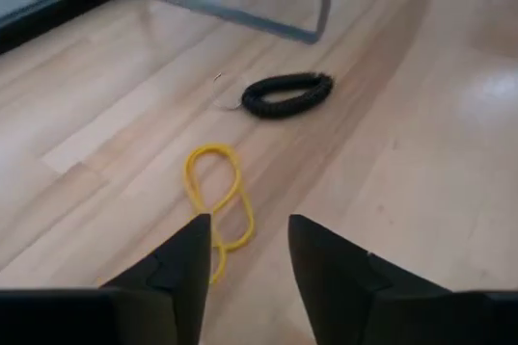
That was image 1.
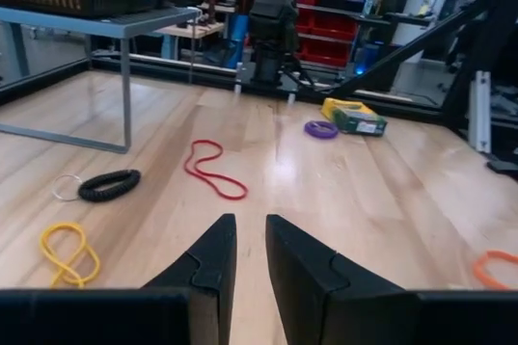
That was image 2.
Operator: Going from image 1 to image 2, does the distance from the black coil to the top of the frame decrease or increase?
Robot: Increase.
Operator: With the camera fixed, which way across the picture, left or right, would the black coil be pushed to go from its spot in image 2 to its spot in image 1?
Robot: Right.
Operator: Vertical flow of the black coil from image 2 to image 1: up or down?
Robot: Up.
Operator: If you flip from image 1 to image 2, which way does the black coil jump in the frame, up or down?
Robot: Down.
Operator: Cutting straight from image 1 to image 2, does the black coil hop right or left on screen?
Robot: Left.
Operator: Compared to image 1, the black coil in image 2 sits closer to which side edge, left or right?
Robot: Left.
